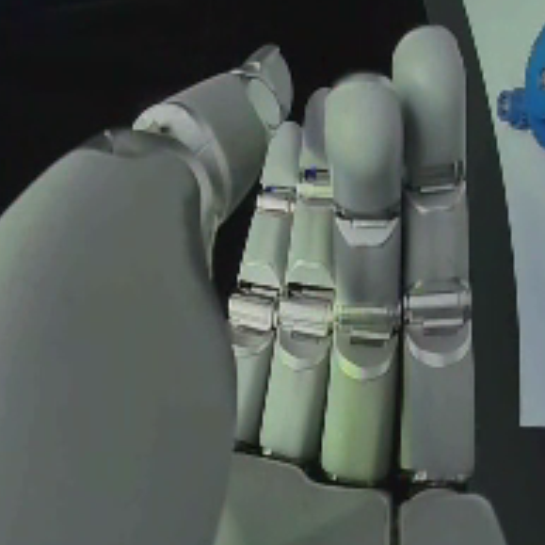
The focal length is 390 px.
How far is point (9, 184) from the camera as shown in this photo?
67.1cm

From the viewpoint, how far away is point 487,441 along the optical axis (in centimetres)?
28.0

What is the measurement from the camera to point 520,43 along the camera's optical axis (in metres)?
0.221

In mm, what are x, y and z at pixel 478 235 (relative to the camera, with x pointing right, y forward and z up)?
(176, 309, 21)

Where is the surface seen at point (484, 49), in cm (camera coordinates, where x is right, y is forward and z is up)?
(17.7, 27.0, 13.6)

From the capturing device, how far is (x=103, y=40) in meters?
0.721

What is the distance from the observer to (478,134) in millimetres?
298

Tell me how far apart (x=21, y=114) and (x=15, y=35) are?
0.696 ft

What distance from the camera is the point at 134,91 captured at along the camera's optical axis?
0.698 metres

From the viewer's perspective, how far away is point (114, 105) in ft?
2.278

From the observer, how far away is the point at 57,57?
0.718 metres

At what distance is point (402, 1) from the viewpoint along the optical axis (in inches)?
28.90

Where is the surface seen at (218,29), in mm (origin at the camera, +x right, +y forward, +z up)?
(-98, 717, 398)
